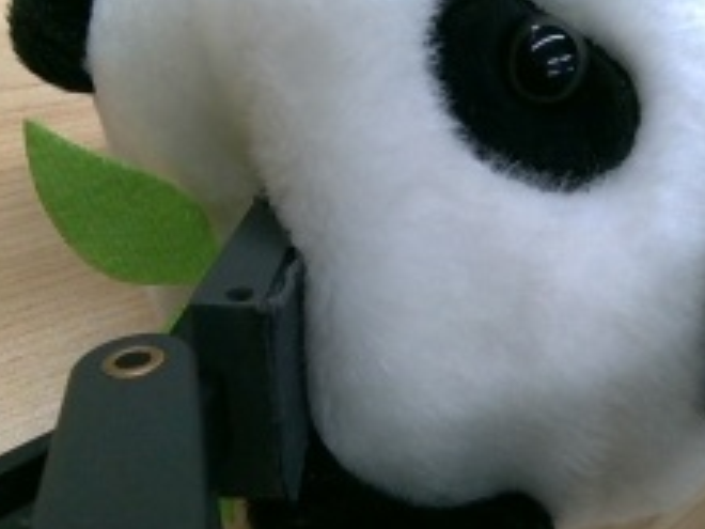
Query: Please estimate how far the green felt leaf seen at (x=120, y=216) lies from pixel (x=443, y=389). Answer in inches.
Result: 2.6
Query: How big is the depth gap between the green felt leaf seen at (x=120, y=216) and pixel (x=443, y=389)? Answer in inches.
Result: 1.6
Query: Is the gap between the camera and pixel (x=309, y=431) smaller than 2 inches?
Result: Nope
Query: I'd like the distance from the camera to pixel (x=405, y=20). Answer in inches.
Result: 2.8
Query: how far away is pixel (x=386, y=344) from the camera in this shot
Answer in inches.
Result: 3.1
